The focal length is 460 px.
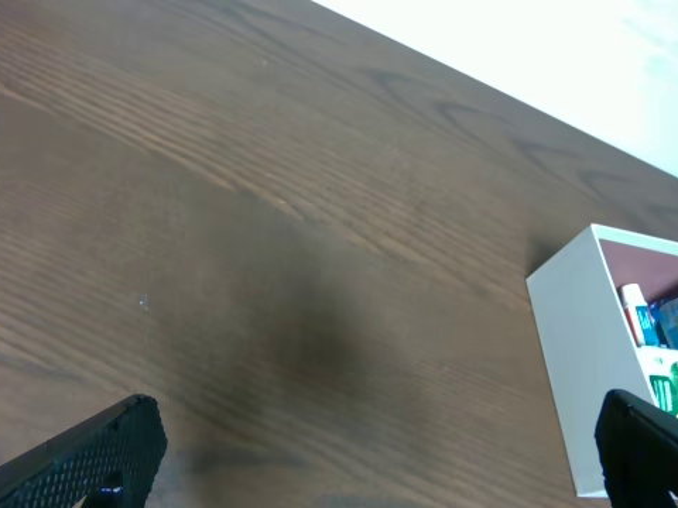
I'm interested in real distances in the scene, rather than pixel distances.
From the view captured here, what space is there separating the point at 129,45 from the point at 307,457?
0.416 m

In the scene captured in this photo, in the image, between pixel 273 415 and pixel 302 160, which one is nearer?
pixel 273 415

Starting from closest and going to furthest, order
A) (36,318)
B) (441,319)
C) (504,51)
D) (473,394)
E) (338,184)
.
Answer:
(36,318) < (473,394) < (441,319) < (338,184) < (504,51)

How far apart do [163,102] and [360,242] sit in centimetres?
22.3

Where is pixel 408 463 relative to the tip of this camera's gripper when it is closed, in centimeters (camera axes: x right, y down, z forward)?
(4.2, 10.9, 21.4)

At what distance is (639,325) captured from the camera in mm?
404

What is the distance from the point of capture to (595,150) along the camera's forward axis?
600 millimetres

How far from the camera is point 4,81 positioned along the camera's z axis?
0.396m

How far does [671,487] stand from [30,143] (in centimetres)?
43.6

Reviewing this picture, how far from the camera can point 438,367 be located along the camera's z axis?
35.5cm

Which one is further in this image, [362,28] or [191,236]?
[362,28]

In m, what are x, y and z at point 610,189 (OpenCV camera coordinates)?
(0.345, -0.082, 0.557)

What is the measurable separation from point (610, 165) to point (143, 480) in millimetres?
661

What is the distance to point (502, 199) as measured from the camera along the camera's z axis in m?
0.488

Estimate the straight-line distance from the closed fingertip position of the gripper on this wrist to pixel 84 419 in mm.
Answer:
245

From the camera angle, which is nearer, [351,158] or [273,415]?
[273,415]

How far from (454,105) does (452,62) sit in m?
0.084

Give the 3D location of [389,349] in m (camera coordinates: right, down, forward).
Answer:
(0.039, 0.074, 0.353)

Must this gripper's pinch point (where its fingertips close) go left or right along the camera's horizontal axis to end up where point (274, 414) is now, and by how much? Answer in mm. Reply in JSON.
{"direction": "left", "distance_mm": 47}

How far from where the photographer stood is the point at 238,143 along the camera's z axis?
1.406 feet

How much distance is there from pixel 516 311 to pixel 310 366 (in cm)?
20.0

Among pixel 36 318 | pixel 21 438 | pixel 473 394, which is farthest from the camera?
pixel 473 394

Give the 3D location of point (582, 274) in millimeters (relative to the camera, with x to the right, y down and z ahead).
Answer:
(198, 17, 358)

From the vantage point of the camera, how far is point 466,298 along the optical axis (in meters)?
0.401

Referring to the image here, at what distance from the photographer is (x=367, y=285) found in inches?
14.96

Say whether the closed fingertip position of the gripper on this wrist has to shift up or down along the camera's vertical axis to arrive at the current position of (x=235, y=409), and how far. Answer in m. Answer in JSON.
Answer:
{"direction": "down", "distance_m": 0.067}

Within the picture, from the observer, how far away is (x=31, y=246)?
0.324 metres
